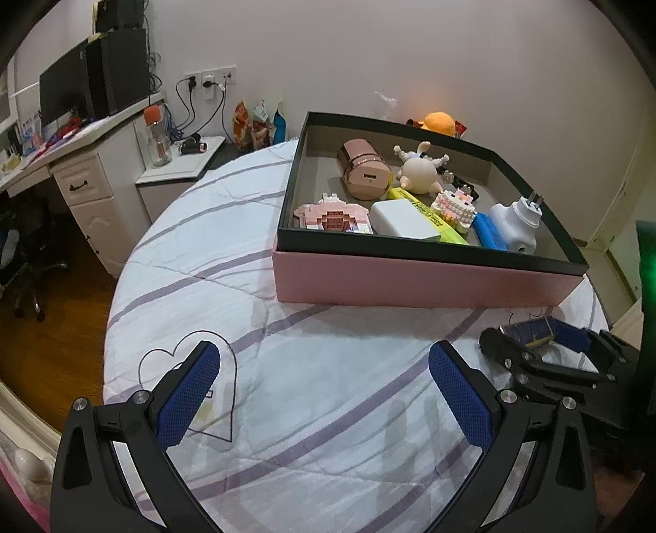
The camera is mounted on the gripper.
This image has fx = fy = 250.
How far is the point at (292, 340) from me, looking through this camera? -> About 14.5 cm
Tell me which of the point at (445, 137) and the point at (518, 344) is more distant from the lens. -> The point at (445, 137)
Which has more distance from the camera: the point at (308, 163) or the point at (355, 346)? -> The point at (308, 163)
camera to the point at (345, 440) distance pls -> About 10.8 cm
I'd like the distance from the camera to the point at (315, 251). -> About 13.2 cm
